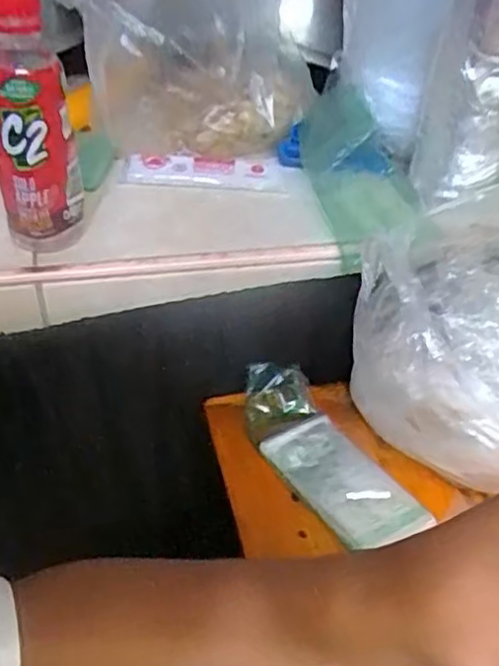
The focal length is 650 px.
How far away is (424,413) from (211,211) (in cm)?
22.7

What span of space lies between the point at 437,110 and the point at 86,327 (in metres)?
0.301

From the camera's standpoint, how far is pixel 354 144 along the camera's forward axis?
53.5 centimetres

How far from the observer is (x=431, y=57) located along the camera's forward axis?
507 millimetres

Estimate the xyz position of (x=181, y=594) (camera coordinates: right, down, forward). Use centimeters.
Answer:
(-2.8, 10.7, 25.7)

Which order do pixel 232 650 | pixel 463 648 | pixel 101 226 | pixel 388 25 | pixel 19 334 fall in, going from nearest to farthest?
pixel 463 648, pixel 232 650, pixel 19 334, pixel 101 226, pixel 388 25

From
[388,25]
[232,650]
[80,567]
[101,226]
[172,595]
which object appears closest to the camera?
[232,650]

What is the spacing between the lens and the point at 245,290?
19.09 inches

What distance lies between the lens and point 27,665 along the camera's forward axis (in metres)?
0.299

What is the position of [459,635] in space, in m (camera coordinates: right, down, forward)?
(0.057, 0.082, 0.168)

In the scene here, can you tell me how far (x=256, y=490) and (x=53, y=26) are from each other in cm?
43.6

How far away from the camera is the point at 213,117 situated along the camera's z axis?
0.558 meters

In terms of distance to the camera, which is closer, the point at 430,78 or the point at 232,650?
the point at 232,650

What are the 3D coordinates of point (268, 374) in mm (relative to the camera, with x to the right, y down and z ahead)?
(15, 34, 520)

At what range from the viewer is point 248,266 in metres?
0.487

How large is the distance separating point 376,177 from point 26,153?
273 mm

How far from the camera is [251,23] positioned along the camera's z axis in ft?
1.851

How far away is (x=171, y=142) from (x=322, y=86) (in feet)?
0.506

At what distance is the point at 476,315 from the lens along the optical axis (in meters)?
0.446

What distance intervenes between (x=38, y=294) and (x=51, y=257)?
0.101 ft

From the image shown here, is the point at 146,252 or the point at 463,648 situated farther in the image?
the point at 146,252

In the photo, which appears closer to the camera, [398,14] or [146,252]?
[146,252]

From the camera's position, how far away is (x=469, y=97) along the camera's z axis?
0.478 meters
